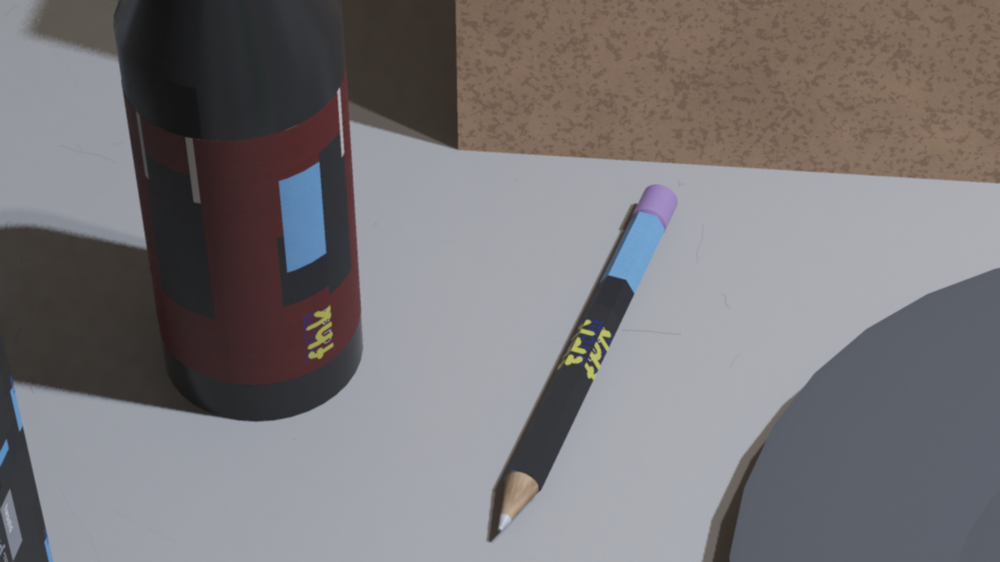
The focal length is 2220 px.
Operator: From the pencil at [586, 352], how far is the spot at pixel [666, 48]? Reply in plain English.
Robot: Around 10.1 cm, point to point.
Operator: What depth would a depth sensor at the camera report for the pencil at [586, 352]? Reply in plain English.
Robot: I'd estimate 62.0 cm.
Operator: Tell me the distance between the camera and the spot at pixel [191, 259]. Reply in plain English.
Robot: 57.5 cm.
Operator: camera to the spot at pixel [67, 422] distance pls
Reply in plain English.
Robot: About 61.5 cm from the camera.
Operator: Please tell me the depth of the spot at pixel [666, 48] as seen from the camera. Reply in plain English.
Robot: 66.1 cm from the camera.
Operator: Report the depth value at the spot at pixel [386, 447]. Reply in plain English.
Robot: 60.8 cm.
Operator: How far is the spot at pixel [404, 154] from where the picture was taken? Reply in plain English.
Robot: Around 69.5 cm.
Operator: Depth reading at the spot at pixel [448, 453]? Reply in plain English.
Robot: Somewhere near 60.7 cm.
